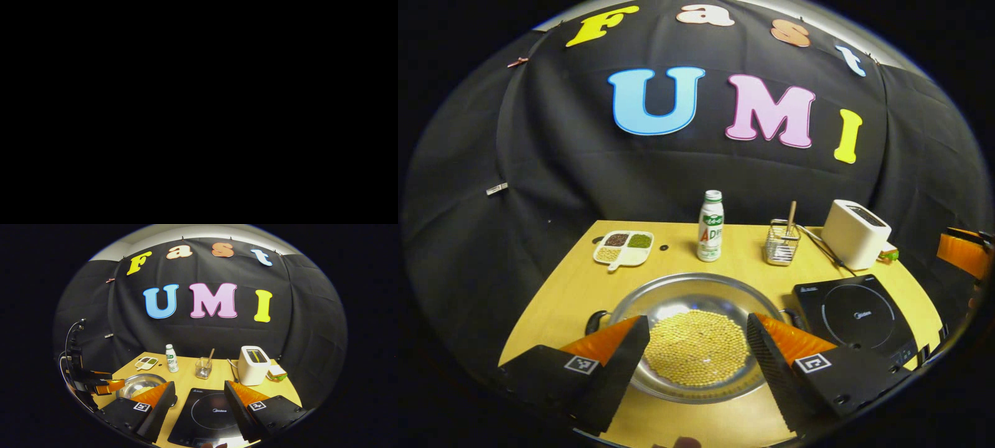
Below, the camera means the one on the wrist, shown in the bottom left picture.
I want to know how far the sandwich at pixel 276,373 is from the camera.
The camera is 40.9 centimetres from the sandwich at pixel 276,373.

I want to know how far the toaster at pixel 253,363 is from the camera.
The camera is 38.6 centimetres from the toaster at pixel 253,363.

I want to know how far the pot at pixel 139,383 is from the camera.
The camera is 41.7 centimetres from the pot at pixel 139,383.

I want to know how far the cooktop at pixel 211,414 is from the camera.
The camera is 25.9 centimetres from the cooktop at pixel 211,414.

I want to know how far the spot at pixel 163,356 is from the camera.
The camera is 83.0 centimetres from the spot at pixel 163,356.

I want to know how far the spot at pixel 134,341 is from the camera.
The camera is 85.9 centimetres from the spot at pixel 134,341.

